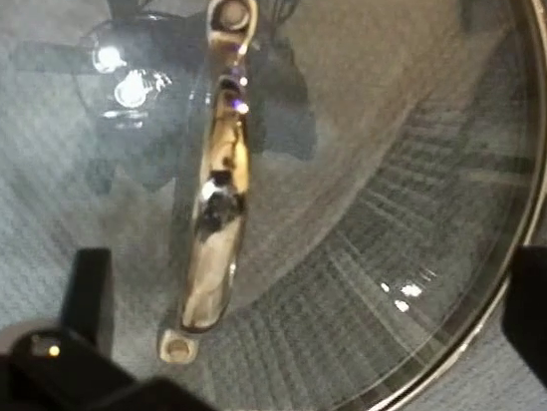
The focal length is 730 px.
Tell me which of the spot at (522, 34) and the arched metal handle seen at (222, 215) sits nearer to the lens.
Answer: The arched metal handle seen at (222, 215)
